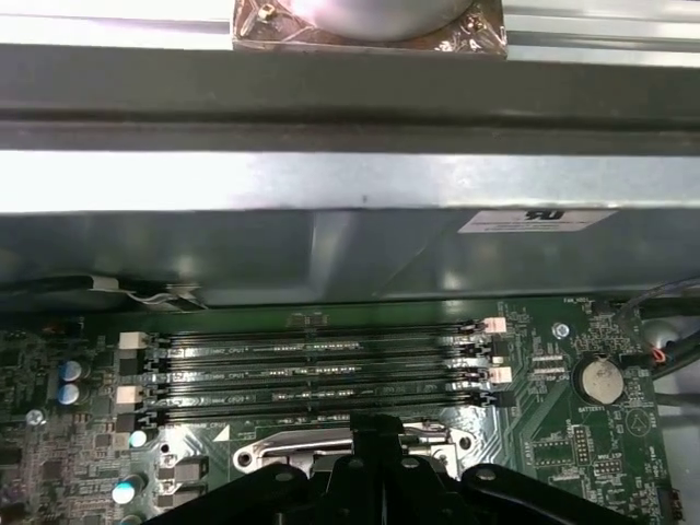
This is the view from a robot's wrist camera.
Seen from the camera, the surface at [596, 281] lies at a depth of 18.2 centimeters.
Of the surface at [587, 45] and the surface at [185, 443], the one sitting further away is the surface at [587, 45].
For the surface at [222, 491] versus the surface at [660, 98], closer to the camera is the surface at [660, 98].
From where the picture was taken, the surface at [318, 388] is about 18.8 centimeters away.
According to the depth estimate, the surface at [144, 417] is 16.7 centimeters from the camera.
